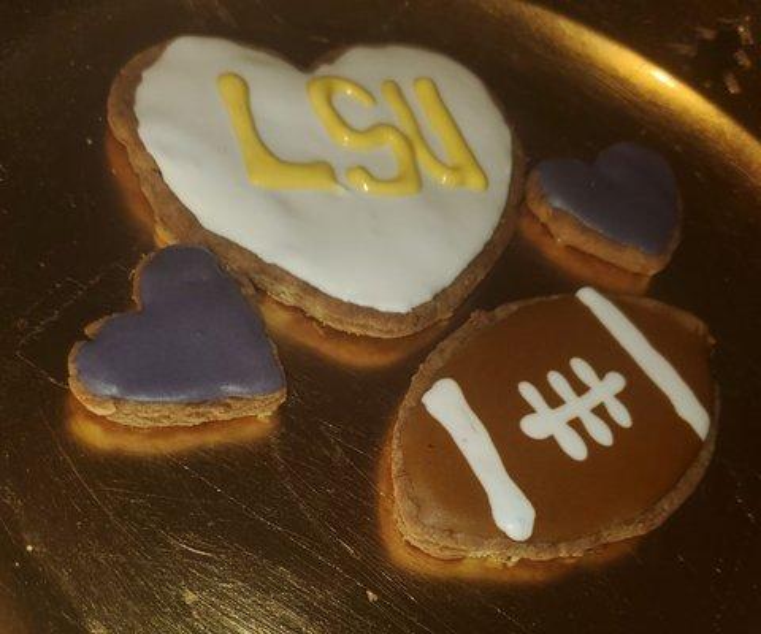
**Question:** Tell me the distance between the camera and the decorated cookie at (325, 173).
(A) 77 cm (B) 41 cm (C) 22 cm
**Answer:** B

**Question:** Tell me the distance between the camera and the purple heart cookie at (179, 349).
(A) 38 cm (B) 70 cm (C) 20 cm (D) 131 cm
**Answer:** A

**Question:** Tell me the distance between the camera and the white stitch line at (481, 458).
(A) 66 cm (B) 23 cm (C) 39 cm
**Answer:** C

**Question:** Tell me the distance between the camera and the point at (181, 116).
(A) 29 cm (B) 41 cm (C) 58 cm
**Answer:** B

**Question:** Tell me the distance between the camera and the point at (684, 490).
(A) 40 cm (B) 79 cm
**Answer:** A

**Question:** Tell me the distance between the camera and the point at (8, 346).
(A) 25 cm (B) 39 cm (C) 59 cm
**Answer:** B

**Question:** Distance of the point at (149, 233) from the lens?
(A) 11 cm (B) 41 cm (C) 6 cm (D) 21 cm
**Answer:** B

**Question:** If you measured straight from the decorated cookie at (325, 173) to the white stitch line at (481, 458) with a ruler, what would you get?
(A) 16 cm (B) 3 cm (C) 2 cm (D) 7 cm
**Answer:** D

